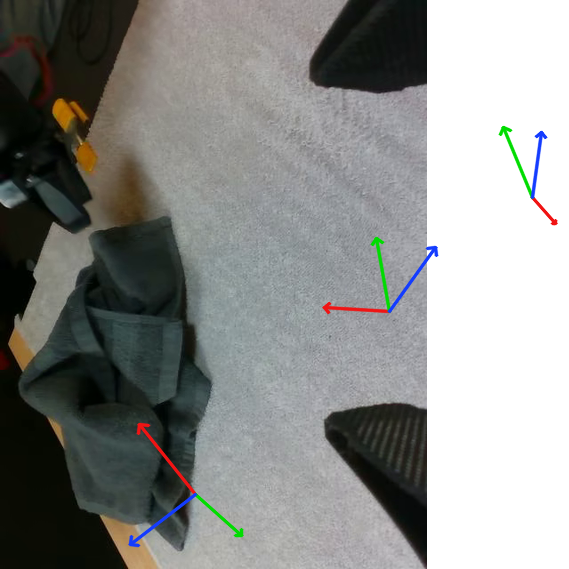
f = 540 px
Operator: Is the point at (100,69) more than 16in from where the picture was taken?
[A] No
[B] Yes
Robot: B
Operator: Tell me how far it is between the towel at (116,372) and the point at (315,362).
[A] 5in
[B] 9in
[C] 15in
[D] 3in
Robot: B
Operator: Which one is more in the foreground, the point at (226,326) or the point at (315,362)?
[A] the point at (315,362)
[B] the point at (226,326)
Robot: A
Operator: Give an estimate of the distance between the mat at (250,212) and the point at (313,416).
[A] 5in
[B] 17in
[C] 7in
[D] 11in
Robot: C
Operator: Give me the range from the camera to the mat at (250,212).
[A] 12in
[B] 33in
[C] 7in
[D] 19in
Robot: D
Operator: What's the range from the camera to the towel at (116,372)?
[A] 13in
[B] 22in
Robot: B
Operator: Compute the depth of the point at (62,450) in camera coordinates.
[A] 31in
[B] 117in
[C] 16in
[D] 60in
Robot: A
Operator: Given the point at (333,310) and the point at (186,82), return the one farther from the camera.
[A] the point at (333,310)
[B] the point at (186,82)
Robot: B
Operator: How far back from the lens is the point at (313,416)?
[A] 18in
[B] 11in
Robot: A
